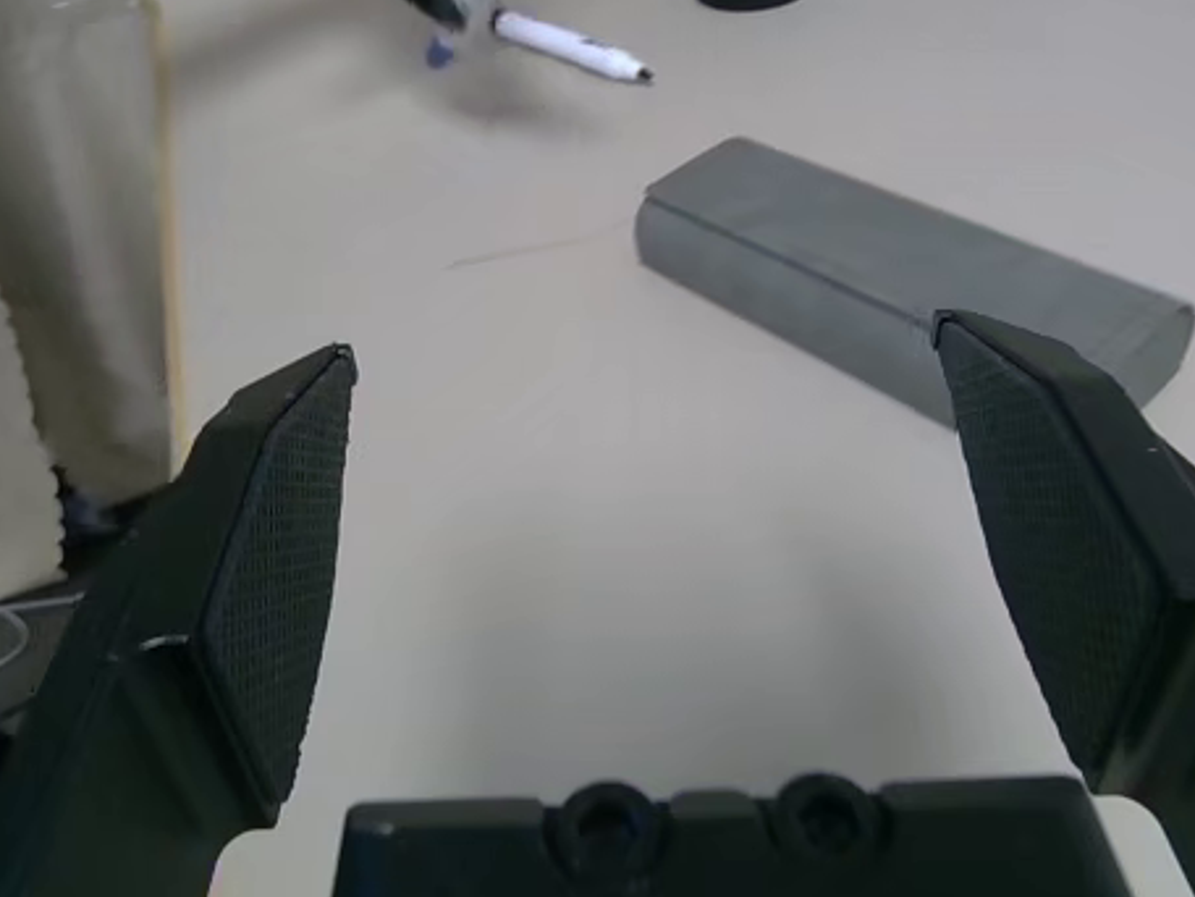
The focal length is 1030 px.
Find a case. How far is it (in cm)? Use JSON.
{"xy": [905, 276], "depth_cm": 28.4}
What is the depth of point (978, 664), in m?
0.22
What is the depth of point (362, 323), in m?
0.36
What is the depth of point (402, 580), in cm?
26.4
